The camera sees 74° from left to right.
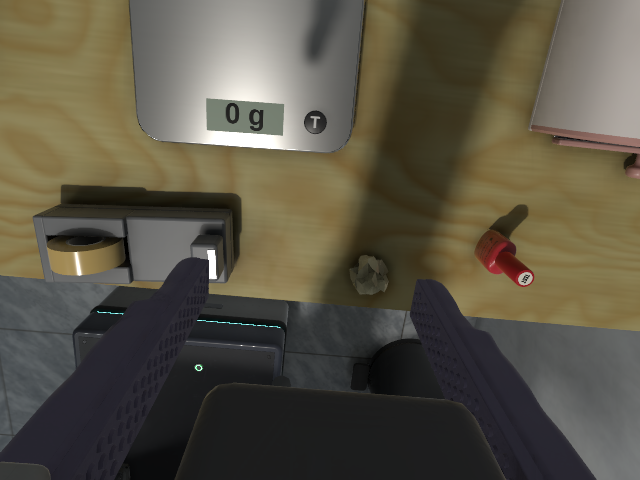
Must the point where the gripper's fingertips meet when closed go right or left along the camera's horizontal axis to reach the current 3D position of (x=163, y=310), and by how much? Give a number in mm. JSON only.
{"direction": "left", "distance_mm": 42}

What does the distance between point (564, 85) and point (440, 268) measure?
6.96 inches

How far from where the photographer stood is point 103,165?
1.172 feet

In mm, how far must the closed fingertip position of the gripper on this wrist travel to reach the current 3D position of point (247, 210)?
218

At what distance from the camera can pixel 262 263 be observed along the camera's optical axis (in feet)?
1.277

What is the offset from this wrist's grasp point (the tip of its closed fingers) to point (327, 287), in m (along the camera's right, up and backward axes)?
(0.010, -0.026, -0.231)

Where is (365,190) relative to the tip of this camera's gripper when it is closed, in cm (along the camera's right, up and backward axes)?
(4.3, 6.2, -20.0)

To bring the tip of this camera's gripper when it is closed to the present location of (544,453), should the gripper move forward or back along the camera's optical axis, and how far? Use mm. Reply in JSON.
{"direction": "back", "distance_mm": 83}

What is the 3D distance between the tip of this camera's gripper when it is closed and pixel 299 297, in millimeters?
237

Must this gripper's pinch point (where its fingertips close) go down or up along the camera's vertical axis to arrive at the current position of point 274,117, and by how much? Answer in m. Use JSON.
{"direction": "up", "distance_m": 0.115}

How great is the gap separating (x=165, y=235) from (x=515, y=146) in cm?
30.2

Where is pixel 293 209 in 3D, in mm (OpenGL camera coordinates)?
(-23, 27, -373)

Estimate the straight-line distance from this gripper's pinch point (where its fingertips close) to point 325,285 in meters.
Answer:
0.231

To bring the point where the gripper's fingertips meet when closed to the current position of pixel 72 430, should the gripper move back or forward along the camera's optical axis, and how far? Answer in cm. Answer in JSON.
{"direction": "back", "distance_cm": 9.0}

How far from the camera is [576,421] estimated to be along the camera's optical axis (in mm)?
784

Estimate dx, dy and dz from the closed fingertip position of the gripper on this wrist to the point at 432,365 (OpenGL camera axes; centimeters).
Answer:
(4.0, -2.2, 2.9)

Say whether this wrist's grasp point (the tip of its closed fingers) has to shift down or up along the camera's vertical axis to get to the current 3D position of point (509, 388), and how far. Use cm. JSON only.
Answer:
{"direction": "down", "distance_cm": 1.8}

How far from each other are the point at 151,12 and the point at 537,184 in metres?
0.339

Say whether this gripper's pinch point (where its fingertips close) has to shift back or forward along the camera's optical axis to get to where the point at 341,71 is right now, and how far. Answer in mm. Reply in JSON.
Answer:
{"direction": "forward", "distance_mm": 151}

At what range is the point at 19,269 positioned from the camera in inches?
15.25
